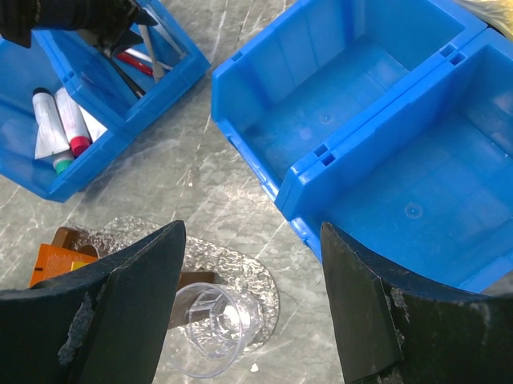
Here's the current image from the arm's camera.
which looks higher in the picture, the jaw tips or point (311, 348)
the jaw tips
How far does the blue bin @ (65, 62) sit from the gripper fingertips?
409mm
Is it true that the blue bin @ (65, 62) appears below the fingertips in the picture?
no
